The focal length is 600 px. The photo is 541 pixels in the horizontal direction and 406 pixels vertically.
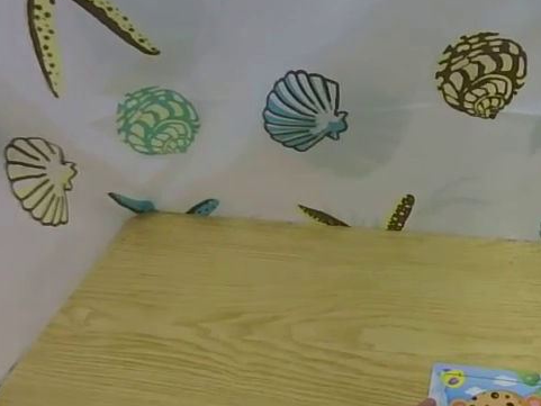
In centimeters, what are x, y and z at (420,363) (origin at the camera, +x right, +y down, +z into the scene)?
(14.0, 16.8, 54.2)

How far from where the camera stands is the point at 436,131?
23.10 inches

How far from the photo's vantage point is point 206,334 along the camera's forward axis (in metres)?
0.619

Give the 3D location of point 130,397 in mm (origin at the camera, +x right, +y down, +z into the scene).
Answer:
(-122, 195, 574)

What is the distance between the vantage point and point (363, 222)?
2.345 ft

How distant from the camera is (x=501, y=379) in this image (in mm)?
512

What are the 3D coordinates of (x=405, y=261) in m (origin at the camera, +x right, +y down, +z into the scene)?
(0.151, 0.073, 0.660)

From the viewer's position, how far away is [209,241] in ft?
2.430

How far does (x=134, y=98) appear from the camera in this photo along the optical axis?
0.654 metres

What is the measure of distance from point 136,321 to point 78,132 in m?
0.215

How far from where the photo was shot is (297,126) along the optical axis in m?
0.611

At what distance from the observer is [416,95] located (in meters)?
0.562

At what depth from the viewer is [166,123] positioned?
2.249 ft

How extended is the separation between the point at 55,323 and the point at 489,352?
43.8 centimetres
